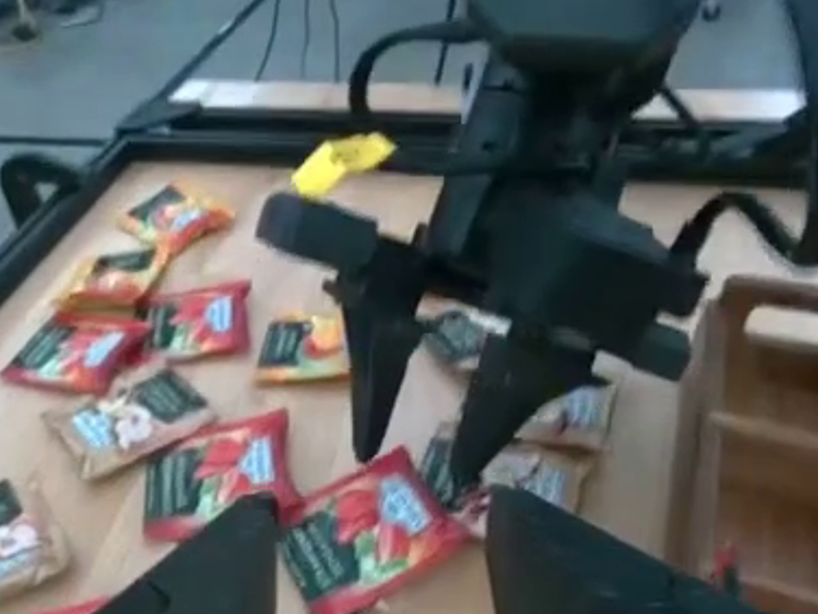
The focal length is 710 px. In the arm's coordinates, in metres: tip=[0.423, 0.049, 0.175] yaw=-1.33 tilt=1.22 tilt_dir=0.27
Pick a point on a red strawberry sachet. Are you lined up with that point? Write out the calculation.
Red strawberry sachet: pixel (375, 532)
Going straight down, the gripper lands: below the image
Error right in the image ≈ 0.007 m
Error up in the image ≈ 0.123 m
Image right, in the arm's axes = (cos(yaw), sin(yaw)) = (cos(-1.33), sin(-1.33)) = (0.238, -0.971)
Image up, in the arm's axes = (-sin(yaw), cos(yaw)) = (0.971, 0.238)
Move = error right × image right + error up × image up = 0.007 × (0.238, -0.971) + 0.123 × (0.971, 0.238) = (0.121, 0.022) m
Goal = tip + move = (0.423, 0.049) + (0.121, 0.022) = (0.544, 0.071) m
Length of the move = √(0.121² + 0.022²) = 0.123 m
Lined up (within 0.02 m)? 0.123 ≥ 0.02, so no
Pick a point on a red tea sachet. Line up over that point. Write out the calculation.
Red tea sachet: pixel (225, 464)
Going straight down, the gripper lands: below the image
Error right in the image ≈ -0.065 m
Error up in the image ≈ 0.170 m
Image right, in the arm's axes = (cos(yaw), sin(yaw)) = (cos(-1.33), sin(-1.33)) = (0.238, -0.971)
Image up, in the arm's axes = (-sin(yaw), cos(yaw)) = (0.971, 0.238)
Move = error right × image right + error up × image up = -0.065 × (0.238, -0.971) + 0.170 × (0.971, 0.238) = (0.150, 0.104) m
Goal = tip + move = (0.423, 0.049) + (0.150, 0.104) = (0.573, 0.153) m
Length of the move = √(0.150² + 0.104²) = 0.183 m
Already lined up (within 0.02 m)? 0.183 ≥ 0.02, so no
